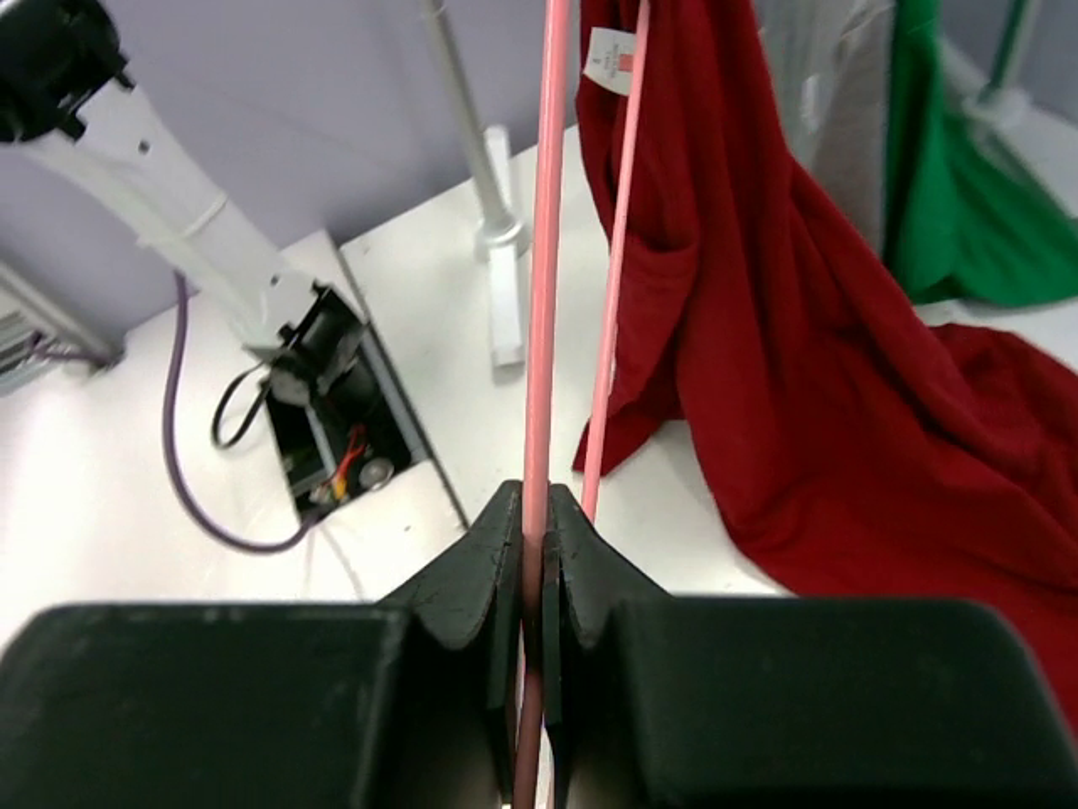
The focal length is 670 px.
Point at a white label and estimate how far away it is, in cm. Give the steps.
Location: (612, 49)
Endpoints: (588, 56), (631, 64)
Span in the image = √((631 - 588)² + (64 - 56)²) = 44 px
Physical span ≈ 1.8 cm
Distance = focal length · physical span / span in the image = 670 · 1.8 / 44 = 27.4 cm
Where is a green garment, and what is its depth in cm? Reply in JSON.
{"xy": [974, 231], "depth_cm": 59.1}
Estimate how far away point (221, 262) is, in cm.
46.3
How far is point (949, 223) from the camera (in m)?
0.448
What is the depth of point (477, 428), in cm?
60.8
